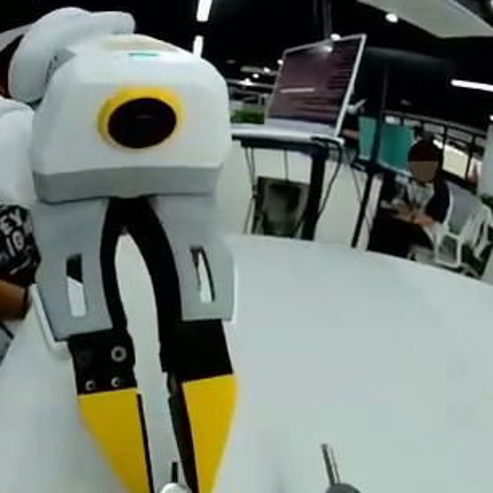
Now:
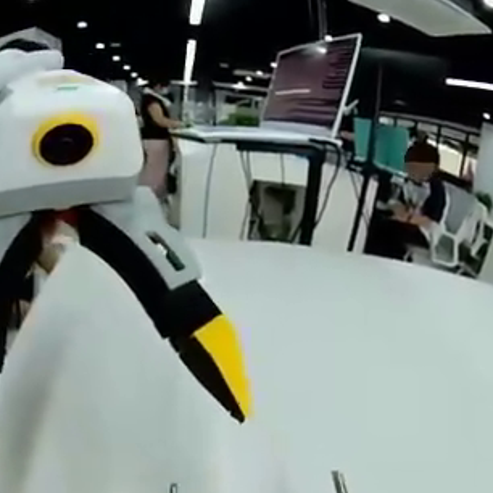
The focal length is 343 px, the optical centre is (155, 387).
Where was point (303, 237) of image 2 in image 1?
[305, 233]
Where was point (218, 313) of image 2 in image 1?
moved
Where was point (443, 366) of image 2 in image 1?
[439, 360]
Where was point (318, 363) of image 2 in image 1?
[314, 354]
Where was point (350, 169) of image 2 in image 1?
[354, 168]
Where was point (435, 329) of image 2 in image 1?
[432, 325]
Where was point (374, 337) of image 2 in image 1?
[371, 331]
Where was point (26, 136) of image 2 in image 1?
moved
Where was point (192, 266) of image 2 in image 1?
moved
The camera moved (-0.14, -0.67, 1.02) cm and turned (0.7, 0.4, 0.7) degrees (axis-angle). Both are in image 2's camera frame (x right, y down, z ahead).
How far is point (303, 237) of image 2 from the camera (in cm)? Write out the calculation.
Same point in image 1: (305, 233)
Lens distortion: too large to triangulate
Depth by eye ≈ 72.2 cm
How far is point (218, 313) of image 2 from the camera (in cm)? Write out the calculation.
Same point in image 1: it moved, so can't triangulate
Depth by eye ≈ 15.6 cm
